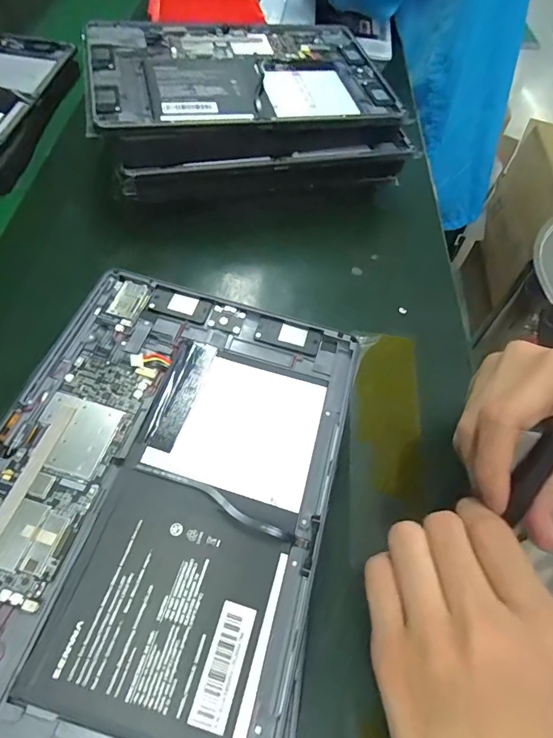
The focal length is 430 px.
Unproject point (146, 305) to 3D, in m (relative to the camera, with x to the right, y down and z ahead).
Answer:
(-0.081, -0.039, 0.265)

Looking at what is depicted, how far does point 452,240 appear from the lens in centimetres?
97.0

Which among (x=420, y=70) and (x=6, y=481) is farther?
(x=420, y=70)

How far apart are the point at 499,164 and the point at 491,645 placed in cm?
161.9

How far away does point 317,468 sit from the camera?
0.222 meters

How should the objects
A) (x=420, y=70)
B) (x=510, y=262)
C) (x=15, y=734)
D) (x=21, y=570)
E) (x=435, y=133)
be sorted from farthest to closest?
1. (x=510, y=262)
2. (x=435, y=133)
3. (x=420, y=70)
4. (x=21, y=570)
5. (x=15, y=734)

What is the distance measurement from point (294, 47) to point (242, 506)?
1.426ft

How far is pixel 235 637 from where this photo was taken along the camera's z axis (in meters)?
0.177

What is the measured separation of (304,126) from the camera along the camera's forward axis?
0.352m

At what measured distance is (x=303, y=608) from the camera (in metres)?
0.186

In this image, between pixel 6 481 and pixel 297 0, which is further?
pixel 297 0

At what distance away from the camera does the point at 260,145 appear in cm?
35.1

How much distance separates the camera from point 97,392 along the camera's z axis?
0.758 ft

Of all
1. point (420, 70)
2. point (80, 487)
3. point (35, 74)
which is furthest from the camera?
point (420, 70)

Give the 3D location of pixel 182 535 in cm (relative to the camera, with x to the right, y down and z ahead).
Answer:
(-4.3, 7.7, 19.7)

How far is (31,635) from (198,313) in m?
0.178

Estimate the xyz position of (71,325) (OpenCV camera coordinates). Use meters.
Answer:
(-0.121, -0.026, 0.251)

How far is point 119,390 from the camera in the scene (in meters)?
0.233

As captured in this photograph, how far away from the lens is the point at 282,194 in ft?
1.267

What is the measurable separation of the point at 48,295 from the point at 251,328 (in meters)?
0.203

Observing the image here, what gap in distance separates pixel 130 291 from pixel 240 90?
216 mm

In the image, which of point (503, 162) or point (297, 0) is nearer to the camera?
point (297, 0)

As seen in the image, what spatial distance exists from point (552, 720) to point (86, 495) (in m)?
0.198
